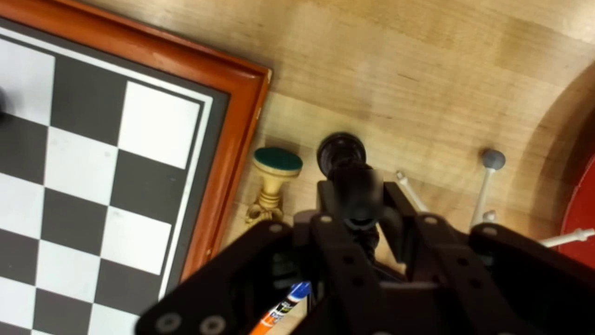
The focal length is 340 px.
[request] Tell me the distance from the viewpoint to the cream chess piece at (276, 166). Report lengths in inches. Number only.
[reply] 7
